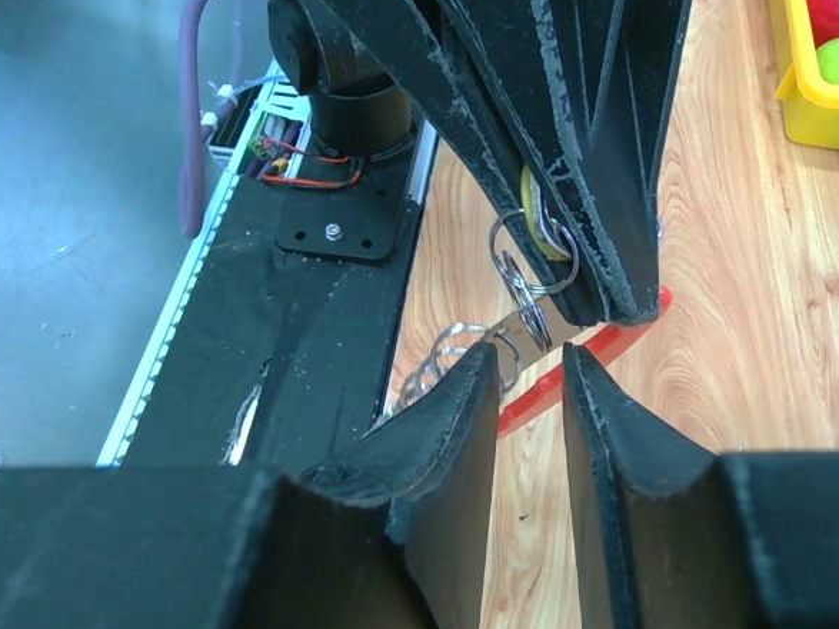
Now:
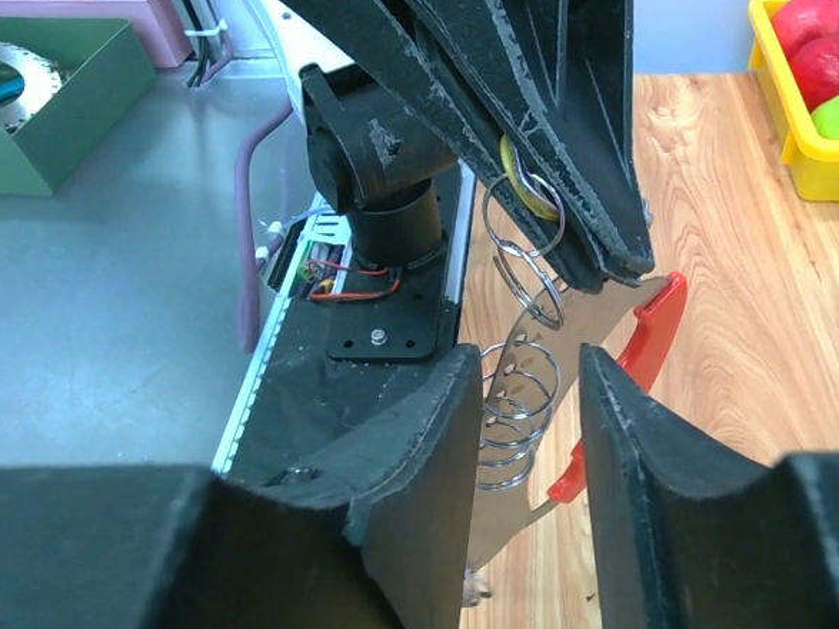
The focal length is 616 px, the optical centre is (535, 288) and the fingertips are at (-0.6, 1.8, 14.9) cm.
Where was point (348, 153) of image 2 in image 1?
[315, 29]
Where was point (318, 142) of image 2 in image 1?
[281, 8]
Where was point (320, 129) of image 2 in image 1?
out of view
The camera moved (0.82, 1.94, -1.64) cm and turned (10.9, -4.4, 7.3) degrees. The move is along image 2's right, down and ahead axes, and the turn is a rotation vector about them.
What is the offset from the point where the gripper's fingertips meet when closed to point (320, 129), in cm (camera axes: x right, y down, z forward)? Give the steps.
Match in image 1: out of view, so can't triangulate
Estimated depth ~ 34.0 cm
Right of the camera = (x - centre x) * depth / focal length = (320 - 535) * 34.0 / 616 = -11.9 cm
Down from the camera = (y - centre y) * depth / focal length = (129 - 288) * 34.0 / 616 = -8.8 cm
From the fingertips = (right, down, depth) - fingertips = (-11.9, -8.8, 34.0) - (-0.6, 1.8, 14.9) = (-11.3, -10.6, 19.1) cm
Between the fingers? no
